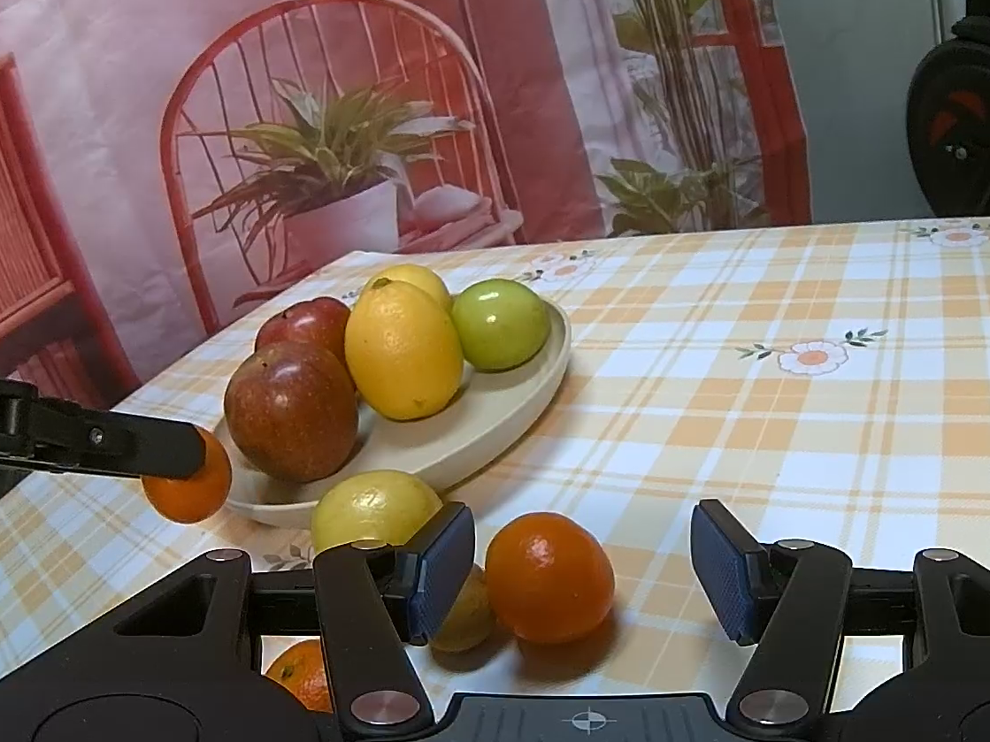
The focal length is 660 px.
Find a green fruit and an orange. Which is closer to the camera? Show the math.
Green fruit: pixel (501, 317), depth ≈ 31.8 cm
Orange: pixel (549, 577), depth ≈ 16.7 cm
Depths: 16.7 < 31.8
Closer to the camera: orange
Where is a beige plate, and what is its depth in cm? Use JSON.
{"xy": [451, 461], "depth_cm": 24.1}
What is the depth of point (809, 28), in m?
1.299
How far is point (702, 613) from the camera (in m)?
0.176
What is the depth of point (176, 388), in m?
0.472
